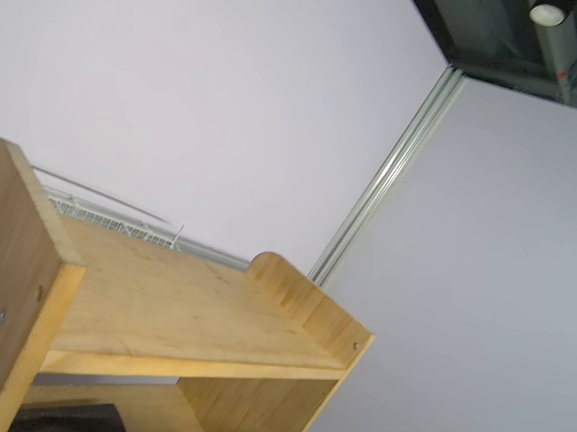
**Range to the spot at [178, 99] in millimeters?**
562

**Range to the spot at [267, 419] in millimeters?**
509

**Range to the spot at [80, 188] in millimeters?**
508

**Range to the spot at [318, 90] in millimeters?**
739

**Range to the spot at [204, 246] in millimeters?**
707

